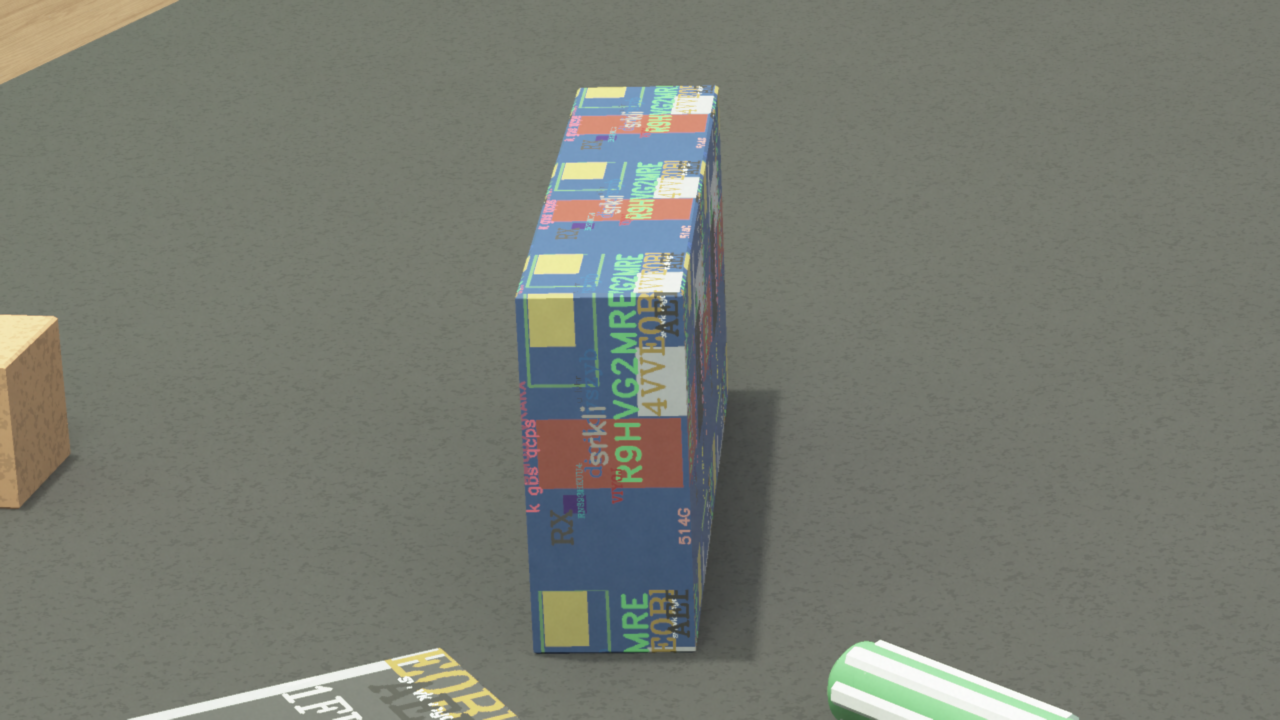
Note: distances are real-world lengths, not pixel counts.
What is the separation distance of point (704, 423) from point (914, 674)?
0.130 metres

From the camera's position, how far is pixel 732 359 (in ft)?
3.497

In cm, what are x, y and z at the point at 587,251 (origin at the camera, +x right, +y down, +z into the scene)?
(-1.2, -2.5, 87.6)

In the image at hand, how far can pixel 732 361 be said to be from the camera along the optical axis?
3.492 ft

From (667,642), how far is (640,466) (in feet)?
0.146

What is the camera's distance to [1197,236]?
1156mm

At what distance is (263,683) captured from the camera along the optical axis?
86.8cm

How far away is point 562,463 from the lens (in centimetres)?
86.0

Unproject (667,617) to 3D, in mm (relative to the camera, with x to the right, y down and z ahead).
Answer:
(6, 60, 872)

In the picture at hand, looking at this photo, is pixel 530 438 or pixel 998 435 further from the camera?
pixel 998 435

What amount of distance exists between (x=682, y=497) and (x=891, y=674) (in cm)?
7.5

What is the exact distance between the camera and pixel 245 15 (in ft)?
4.800

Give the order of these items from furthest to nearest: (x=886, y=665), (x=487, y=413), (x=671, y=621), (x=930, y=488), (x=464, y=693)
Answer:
(x=487, y=413) > (x=930, y=488) > (x=671, y=621) > (x=886, y=665) > (x=464, y=693)

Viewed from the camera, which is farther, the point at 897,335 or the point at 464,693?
the point at 897,335

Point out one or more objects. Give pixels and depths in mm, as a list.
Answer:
- box (624, 373): 852 mm

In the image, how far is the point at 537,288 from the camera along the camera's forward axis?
85.1 cm

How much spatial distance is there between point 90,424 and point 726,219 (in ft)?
0.804

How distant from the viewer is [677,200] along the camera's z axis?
91.1 cm
